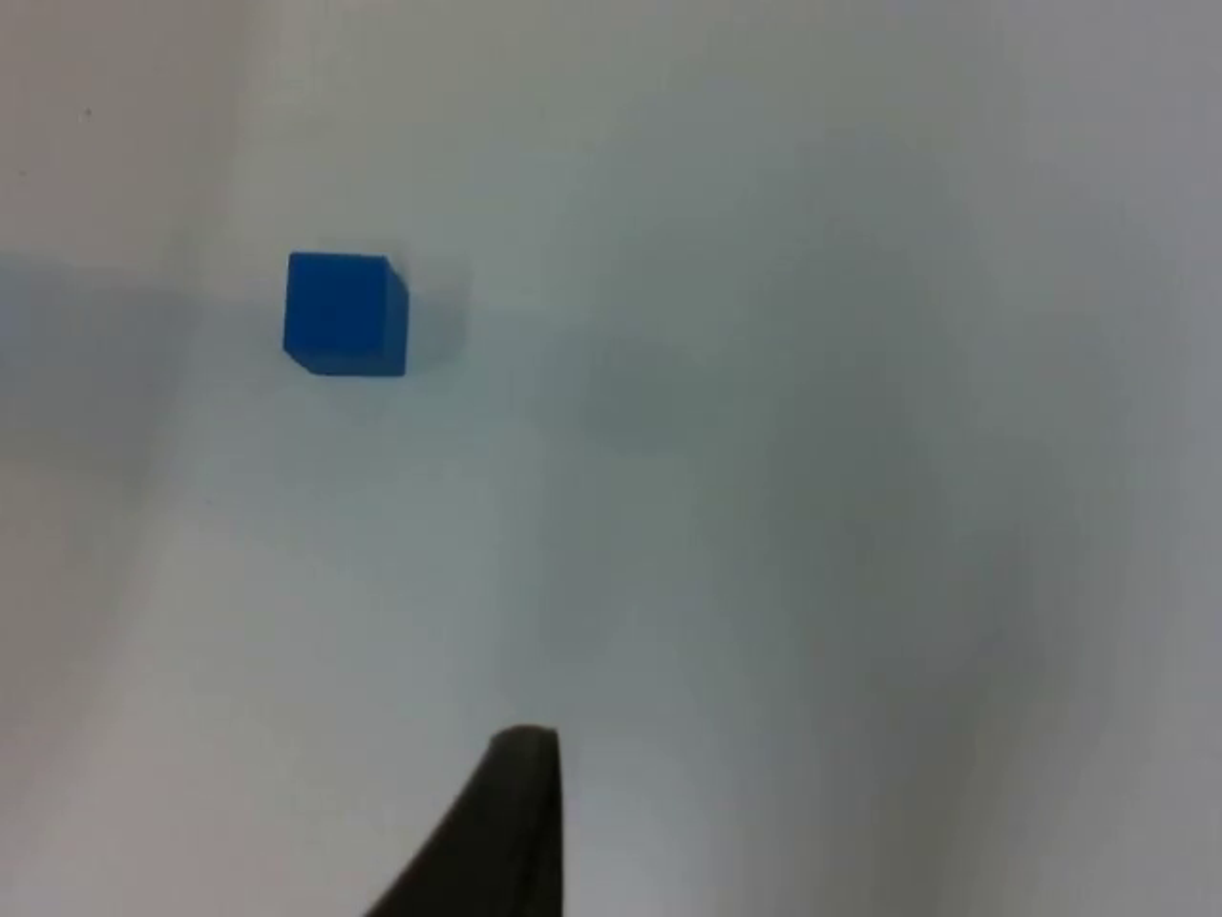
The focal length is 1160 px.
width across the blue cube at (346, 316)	4.1 cm
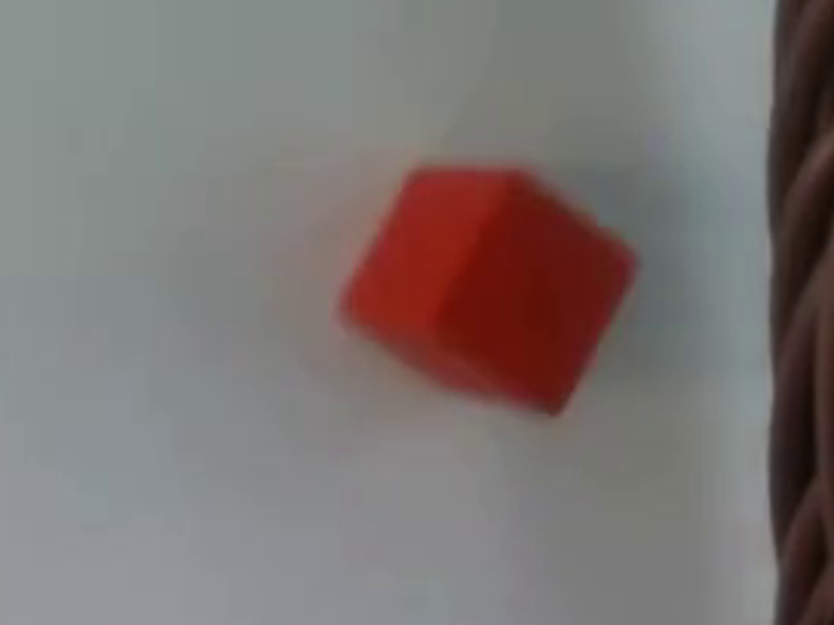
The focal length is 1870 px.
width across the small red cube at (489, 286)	4.3 cm
